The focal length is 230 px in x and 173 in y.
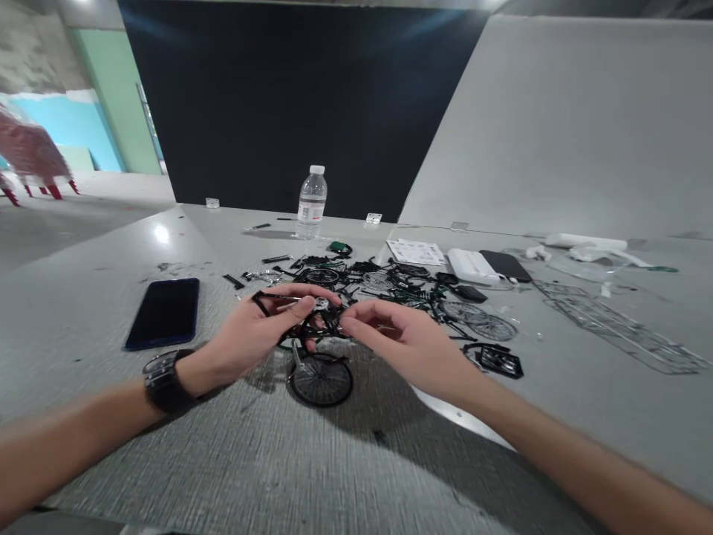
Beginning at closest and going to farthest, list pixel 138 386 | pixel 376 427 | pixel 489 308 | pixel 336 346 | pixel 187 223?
pixel 138 386
pixel 376 427
pixel 336 346
pixel 489 308
pixel 187 223

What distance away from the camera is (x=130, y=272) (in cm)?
32.9

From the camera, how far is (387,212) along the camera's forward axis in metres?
0.82

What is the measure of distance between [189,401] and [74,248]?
0.55 meters

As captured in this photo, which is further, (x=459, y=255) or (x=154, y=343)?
(x=459, y=255)

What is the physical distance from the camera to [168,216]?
0.59 meters

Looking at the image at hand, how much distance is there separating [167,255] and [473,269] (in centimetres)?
62.3

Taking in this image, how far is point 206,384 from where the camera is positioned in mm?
169

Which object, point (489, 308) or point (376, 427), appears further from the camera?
point (489, 308)

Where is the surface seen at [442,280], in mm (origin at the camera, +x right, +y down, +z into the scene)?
(162, 34, 513)

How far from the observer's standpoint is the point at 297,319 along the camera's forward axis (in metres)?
0.21

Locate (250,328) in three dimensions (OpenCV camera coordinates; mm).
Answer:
(-90, 71, 185)

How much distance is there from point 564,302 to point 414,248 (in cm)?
29.7

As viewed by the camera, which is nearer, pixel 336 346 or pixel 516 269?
pixel 336 346

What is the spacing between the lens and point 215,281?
35.7 centimetres

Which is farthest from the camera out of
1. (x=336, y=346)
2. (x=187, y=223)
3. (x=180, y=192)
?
(x=180, y=192)

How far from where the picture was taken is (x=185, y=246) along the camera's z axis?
1.455 ft

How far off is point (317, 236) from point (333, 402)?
481 mm

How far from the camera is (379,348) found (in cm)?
21.2

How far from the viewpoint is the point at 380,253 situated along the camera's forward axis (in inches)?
22.88

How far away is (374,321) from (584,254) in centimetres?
78.7

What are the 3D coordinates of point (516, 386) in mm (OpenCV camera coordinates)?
(175, 179, 318)

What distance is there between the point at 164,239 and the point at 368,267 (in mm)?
485
